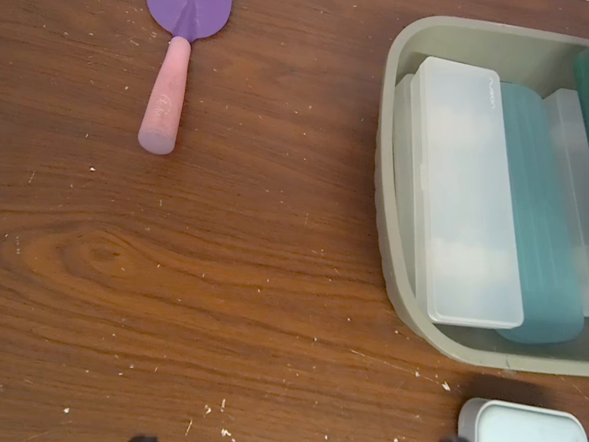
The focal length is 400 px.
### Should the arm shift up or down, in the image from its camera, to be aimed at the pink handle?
up

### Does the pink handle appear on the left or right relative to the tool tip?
left

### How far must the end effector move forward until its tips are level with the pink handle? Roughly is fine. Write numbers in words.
twenty-four centimetres

